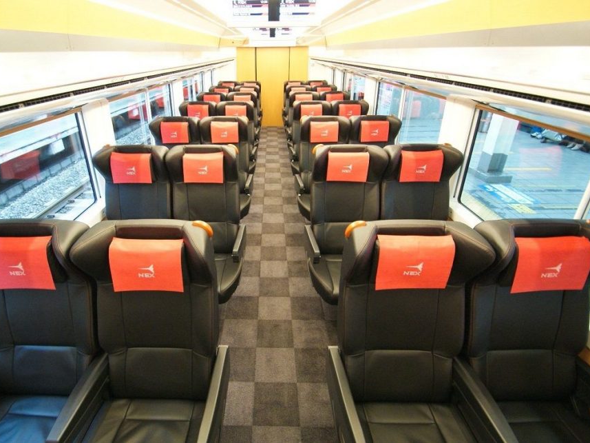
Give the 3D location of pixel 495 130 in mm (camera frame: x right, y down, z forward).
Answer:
(3969, -1811, 6724)

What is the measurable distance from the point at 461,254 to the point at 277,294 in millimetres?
1999

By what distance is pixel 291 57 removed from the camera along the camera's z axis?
10658 mm

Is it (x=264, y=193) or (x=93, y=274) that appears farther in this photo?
(x=264, y=193)

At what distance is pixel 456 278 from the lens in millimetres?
1465

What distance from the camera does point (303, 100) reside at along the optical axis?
18.5 feet

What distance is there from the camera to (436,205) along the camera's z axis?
282 centimetres

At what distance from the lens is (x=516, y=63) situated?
5.94ft

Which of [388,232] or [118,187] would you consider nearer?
[388,232]

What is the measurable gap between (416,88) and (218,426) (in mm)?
3752

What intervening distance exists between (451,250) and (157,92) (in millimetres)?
6423

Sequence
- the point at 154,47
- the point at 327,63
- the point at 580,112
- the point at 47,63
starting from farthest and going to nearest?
the point at 327,63, the point at 154,47, the point at 47,63, the point at 580,112

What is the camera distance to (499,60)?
1.95 metres

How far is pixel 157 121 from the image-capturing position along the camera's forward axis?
3.85 meters

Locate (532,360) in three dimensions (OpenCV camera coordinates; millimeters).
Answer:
(1096, 645, 1575)

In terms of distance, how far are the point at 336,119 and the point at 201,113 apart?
2315 mm

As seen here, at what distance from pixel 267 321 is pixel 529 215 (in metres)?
5.38

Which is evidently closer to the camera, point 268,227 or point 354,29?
point 268,227

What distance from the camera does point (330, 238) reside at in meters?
2.79

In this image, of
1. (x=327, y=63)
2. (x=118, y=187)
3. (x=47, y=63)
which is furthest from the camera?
(x=327, y=63)

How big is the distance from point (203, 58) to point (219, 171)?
16.6 ft

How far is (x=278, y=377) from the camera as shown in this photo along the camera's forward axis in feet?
7.48

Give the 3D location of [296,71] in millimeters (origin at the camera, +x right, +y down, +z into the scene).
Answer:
(19, -5015, 10887)
